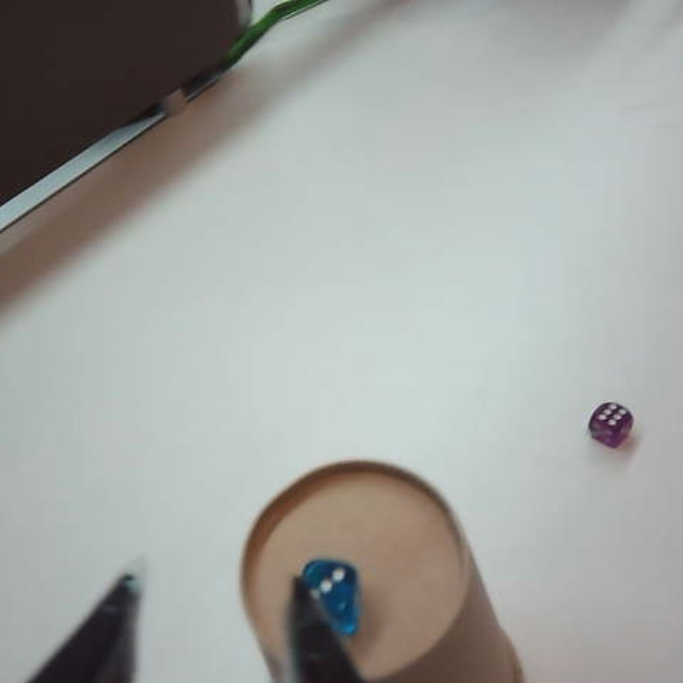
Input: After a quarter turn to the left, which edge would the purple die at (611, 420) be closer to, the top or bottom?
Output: Top
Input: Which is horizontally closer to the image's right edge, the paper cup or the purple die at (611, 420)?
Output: The purple die
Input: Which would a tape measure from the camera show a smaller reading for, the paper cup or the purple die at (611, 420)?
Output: The paper cup
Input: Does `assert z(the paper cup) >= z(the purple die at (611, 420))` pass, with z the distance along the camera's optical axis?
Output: No
